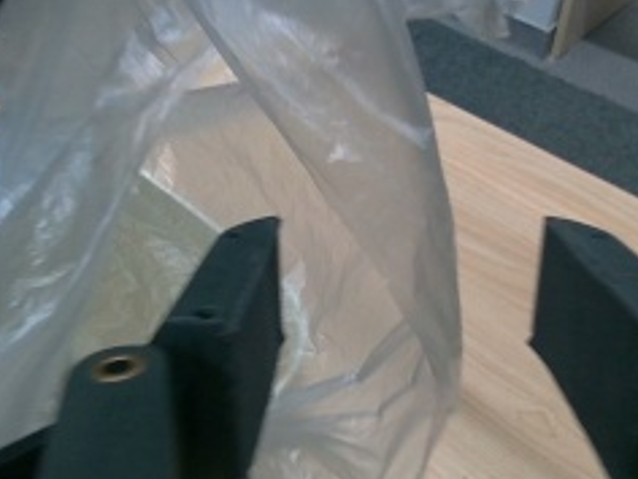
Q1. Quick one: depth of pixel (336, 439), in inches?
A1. Approximately 11.2 in.

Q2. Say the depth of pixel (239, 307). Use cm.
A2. Looks like 7.7 cm.

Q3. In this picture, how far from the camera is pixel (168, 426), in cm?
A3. 6.0 cm from the camera.

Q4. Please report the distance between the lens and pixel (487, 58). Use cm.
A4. Pixel (487, 58) sits about 152.0 cm away.

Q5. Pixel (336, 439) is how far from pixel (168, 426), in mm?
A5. Somewhere around 238 mm.

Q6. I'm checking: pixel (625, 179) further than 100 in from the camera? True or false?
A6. False

